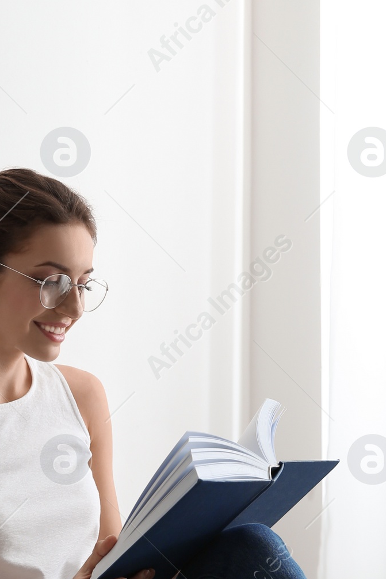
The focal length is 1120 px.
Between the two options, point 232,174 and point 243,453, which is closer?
point 243,453

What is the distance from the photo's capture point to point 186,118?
7.29ft

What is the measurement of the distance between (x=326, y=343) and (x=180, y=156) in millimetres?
511

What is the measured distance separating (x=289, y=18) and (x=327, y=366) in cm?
76

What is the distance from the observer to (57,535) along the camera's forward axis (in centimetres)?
151

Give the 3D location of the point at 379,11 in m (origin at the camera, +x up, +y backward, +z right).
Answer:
(0.57, -2.30, 0.39)

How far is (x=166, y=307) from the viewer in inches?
83.9

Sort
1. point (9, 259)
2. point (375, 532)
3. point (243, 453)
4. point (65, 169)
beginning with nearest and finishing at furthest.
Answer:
point (243, 453) → point (9, 259) → point (65, 169) → point (375, 532)

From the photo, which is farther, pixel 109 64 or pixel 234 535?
pixel 109 64

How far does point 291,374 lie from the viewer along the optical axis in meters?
2.39

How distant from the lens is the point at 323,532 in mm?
2264

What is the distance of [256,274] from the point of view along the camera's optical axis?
244 centimetres

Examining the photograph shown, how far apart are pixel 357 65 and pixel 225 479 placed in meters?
1.41

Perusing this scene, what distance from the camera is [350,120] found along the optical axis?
2.32m

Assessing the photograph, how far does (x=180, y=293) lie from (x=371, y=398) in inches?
17.7

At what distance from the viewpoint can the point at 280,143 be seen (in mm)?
2427

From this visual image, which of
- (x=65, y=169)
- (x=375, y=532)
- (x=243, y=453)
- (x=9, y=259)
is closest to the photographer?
(x=243, y=453)

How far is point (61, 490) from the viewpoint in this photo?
155 cm

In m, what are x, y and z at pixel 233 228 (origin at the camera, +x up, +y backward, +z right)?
(0.13, -2.40, 0.09)

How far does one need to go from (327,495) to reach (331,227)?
1.86ft

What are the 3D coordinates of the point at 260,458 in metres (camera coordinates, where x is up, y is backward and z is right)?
(-0.18, -1.22, 0.07)

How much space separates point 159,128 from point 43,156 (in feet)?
1.24

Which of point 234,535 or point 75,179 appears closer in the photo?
point 234,535
